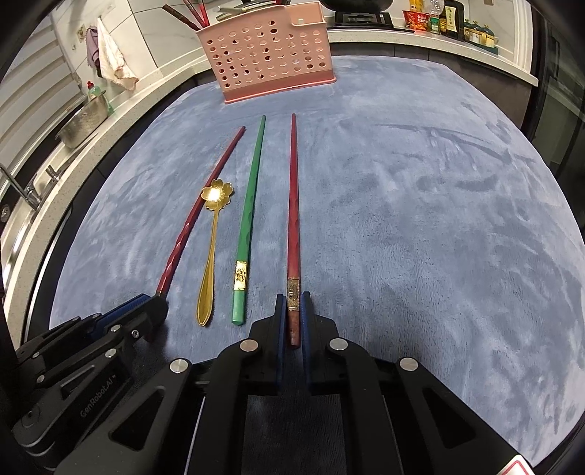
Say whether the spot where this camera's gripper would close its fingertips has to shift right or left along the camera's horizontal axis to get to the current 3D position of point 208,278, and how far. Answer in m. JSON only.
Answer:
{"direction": "left", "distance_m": 0.059}

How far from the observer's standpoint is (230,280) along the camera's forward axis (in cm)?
14.1

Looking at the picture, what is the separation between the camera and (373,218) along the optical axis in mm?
142

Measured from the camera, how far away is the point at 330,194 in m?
0.161

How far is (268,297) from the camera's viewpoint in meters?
0.130

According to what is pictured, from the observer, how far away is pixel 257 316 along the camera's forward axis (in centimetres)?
12.5

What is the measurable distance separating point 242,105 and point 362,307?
0.321 meters

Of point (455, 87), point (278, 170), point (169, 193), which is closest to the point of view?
point (278, 170)

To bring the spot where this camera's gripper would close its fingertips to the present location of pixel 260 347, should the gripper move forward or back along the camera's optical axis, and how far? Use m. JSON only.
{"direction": "back", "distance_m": 0.055}

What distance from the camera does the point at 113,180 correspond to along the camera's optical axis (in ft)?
0.940

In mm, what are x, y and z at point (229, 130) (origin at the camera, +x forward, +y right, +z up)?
(248, -80, 143)

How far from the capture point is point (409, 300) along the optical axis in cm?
11.1

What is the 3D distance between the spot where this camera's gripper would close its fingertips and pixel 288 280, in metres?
0.017

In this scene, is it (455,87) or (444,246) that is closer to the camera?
(444,246)

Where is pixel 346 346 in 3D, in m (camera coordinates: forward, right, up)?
(0.073, 0.019, -0.036)

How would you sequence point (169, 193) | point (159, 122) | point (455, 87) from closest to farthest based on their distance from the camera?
point (169, 193) < point (455, 87) < point (159, 122)

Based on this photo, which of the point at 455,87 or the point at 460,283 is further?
the point at 455,87

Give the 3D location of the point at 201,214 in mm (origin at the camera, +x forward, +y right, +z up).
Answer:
(180, -78, 26)

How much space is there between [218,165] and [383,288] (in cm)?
18.5

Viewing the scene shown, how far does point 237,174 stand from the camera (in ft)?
0.644

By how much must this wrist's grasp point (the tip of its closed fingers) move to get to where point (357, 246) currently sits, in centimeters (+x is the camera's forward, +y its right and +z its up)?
(0.6, 3.8, 3.6)

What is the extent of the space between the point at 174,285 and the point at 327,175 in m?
0.145

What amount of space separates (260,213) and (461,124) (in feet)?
0.815

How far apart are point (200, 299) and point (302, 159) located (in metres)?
0.139

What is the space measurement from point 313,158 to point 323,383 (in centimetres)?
17.2

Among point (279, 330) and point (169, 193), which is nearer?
point (279, 330)

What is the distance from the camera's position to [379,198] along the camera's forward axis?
0.149 meters
